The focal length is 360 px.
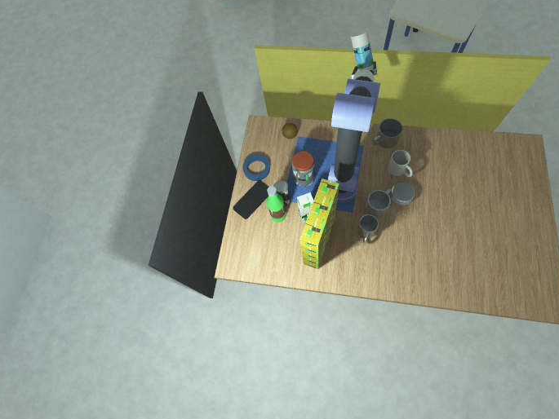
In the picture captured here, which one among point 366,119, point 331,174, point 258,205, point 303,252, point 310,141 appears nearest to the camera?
point 366,119

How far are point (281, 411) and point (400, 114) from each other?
1.579 m

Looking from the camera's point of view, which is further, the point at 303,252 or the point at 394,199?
the point at 394,199

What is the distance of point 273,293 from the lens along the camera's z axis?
1.933 meters

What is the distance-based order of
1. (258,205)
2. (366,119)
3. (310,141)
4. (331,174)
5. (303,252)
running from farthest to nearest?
1. (310,141)
2. (258,205)
3. (331,174)
4. (303,252)
5. (366,119)

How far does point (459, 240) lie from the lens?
1.303 metres

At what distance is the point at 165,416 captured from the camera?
176.7cm

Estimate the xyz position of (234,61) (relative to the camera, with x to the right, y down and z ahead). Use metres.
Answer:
(-0.320, -1.056, 2.558)

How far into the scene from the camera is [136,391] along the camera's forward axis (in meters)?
1.820

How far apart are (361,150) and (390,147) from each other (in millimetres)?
114

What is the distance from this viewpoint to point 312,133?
1.525m

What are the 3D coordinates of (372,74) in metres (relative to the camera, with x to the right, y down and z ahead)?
(0.309, -0.449, 1.192)

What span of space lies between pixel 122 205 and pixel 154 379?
3.325 ft

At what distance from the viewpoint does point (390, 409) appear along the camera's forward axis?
1.690 m

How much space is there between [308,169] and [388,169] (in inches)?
13.38

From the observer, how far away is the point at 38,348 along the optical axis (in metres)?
1.944

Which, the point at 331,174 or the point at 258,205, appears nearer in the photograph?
the point at 331,174

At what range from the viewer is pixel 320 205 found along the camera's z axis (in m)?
1.067

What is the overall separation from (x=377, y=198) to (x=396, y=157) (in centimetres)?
18.4

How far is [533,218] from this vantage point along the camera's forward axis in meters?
1.305

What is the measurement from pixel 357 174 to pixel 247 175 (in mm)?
438

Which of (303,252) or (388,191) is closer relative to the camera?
(303,252)

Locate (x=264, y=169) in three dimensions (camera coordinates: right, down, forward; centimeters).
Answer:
(-5.9, -16.3, 145.6)
